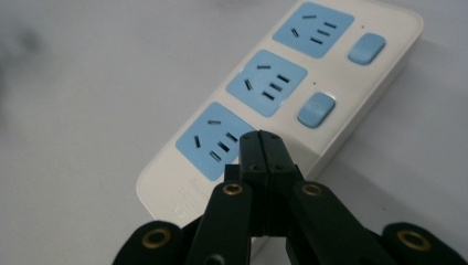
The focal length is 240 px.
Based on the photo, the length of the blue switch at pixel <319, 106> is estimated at 1.8 cm.
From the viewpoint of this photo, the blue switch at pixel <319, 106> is 11.5 cm away.
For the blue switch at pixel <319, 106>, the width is 1.2 cm.
